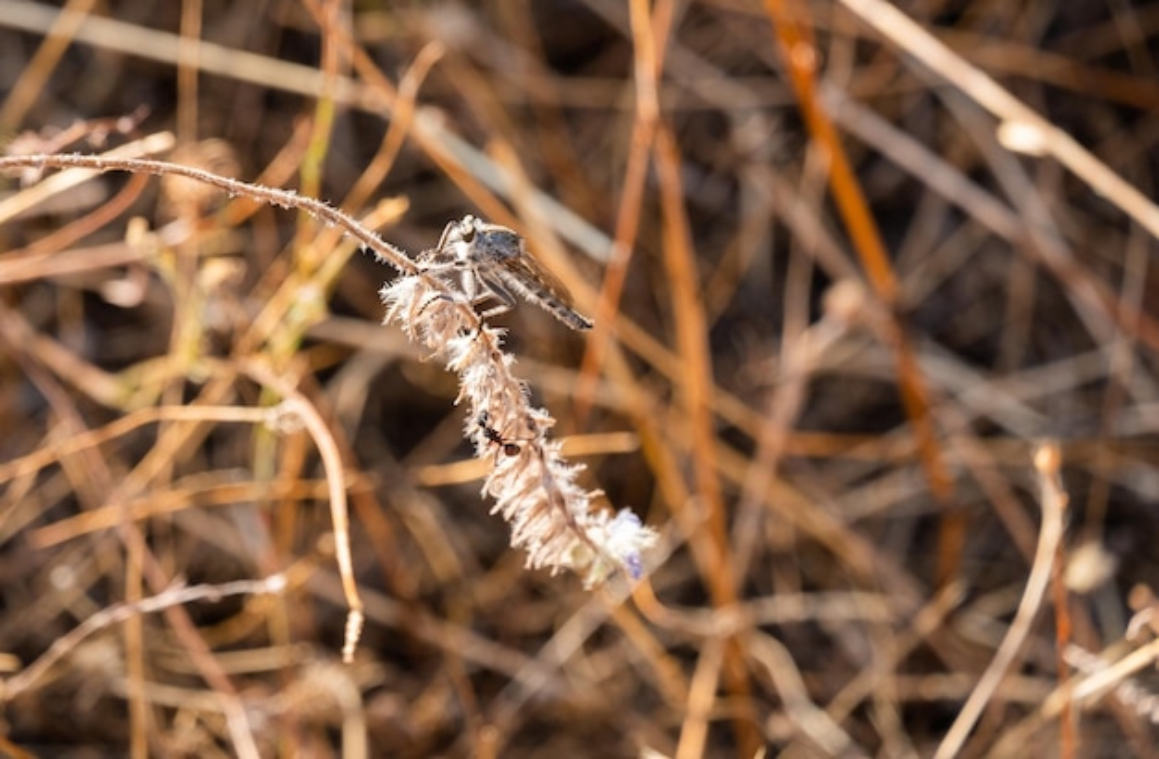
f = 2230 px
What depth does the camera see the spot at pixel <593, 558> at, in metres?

0.198 m

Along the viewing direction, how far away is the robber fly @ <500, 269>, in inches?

7.6 in

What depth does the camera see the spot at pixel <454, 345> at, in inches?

7.3 in

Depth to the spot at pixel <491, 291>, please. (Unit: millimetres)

193 mm

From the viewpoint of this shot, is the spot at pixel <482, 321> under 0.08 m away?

no

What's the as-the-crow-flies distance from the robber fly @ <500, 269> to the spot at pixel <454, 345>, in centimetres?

1.1 cm

